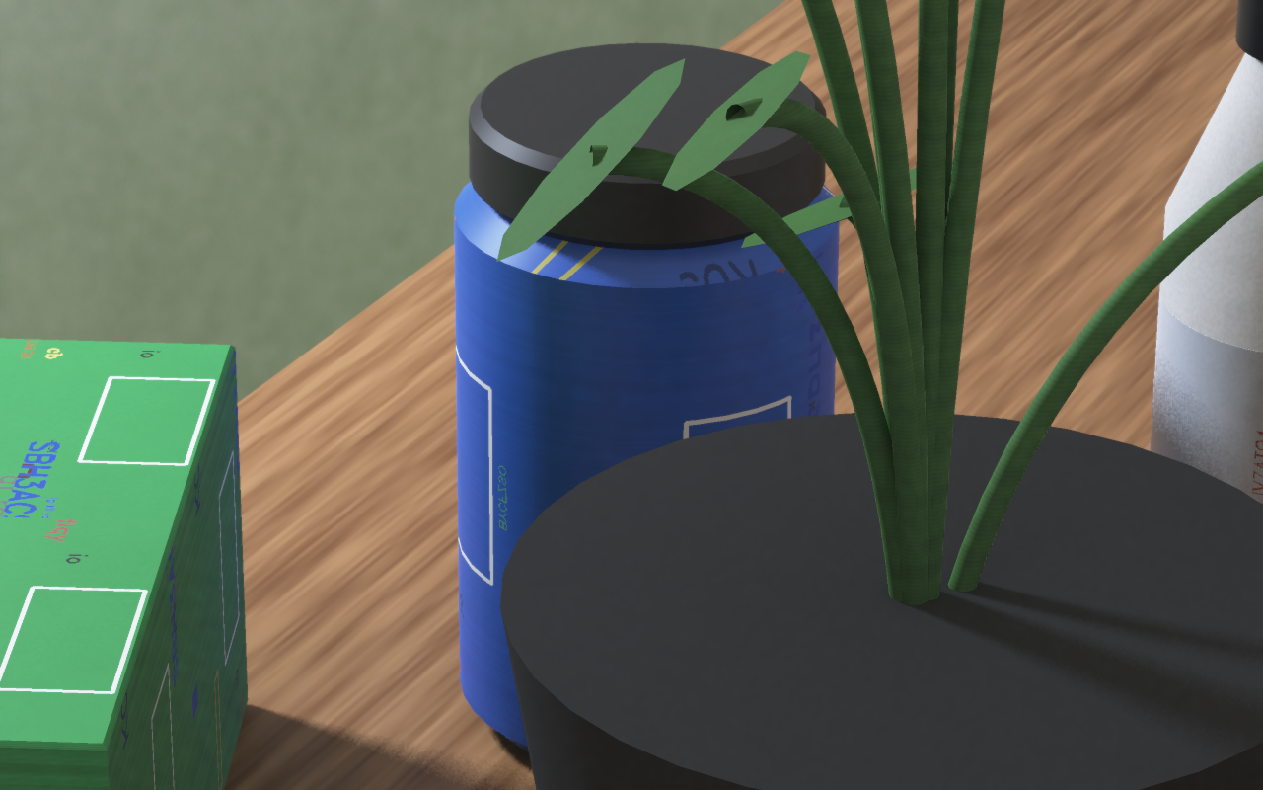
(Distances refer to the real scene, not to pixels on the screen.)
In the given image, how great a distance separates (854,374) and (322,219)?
826 mm

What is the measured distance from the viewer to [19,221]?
126.9 cm

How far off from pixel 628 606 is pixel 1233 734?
0.089 meters

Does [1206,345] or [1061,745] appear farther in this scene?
[1206,345]

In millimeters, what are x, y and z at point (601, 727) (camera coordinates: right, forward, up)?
(-4, 600, -45)

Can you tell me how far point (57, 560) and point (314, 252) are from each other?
71.7 cm

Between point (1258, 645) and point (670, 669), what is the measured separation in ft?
0.270

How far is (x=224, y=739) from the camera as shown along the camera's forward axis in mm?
793

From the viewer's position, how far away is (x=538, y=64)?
0.790 meters

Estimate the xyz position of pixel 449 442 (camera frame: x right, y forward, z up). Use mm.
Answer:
(-38, 923, -10)

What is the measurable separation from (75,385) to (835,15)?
0.210 metres

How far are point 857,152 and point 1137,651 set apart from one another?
0.079 meters

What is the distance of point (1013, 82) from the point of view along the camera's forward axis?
110.8 cm

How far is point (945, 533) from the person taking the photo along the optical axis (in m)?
0.652

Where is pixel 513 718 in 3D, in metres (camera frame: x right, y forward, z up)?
(-0.021, 0.798, -0.058)

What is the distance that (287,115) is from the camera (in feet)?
4.582

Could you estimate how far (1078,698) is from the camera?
0.608 metres

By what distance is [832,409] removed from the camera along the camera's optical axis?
792mm

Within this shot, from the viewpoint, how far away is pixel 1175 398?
77.2cm

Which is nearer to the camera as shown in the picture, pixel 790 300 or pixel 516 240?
pixel 516 240
